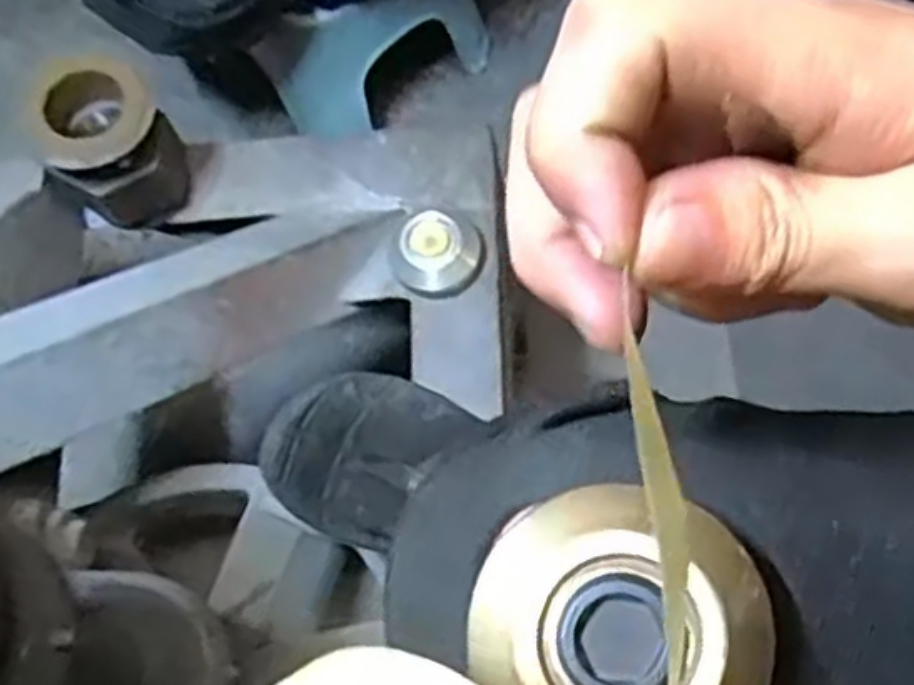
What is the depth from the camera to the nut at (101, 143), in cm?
70.2
